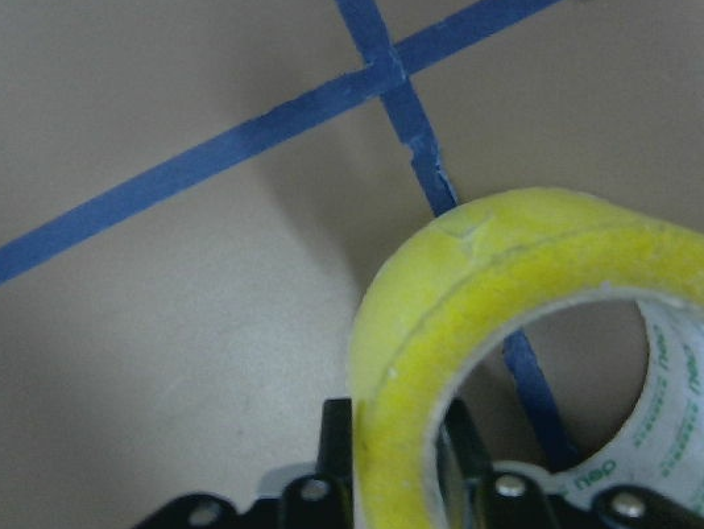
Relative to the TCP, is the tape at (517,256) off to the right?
Yes
